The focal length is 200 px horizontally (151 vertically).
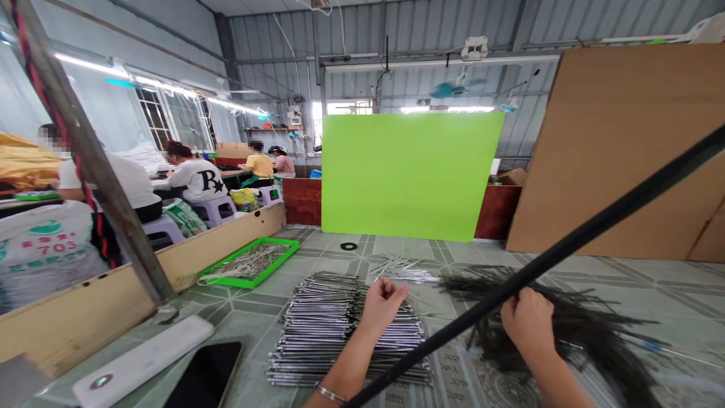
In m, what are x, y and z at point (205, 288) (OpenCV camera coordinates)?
(-0.403, 0.289, 0.504)

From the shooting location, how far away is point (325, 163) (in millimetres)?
796

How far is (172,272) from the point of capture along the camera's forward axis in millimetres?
450

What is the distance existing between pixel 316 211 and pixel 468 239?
0.65 metres

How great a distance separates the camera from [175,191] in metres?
2.28

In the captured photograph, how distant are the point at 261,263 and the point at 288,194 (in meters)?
0.42

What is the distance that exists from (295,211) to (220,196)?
197.7cm

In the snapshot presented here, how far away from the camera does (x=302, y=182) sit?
2.786ft

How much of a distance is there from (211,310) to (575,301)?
2.766ft

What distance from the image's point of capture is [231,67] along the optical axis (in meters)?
3.72

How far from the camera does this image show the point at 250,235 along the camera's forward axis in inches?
27.93

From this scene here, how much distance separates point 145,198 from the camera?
143.2 cm

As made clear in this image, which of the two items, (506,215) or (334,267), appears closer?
(334,267)

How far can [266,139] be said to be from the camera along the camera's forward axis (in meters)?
4.14

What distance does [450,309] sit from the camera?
0.46 meters

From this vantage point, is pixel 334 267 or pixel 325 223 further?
pixel 325 223

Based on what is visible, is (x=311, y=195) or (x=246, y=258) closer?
(x=246, y=258)

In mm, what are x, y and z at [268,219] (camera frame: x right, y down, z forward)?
(-374, 82, 792)

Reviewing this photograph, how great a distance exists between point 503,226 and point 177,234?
7.613 feet

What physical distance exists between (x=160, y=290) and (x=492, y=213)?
1.04 m

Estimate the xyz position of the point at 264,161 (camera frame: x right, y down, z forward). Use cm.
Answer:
(-145.0, -83.2, 296.9)
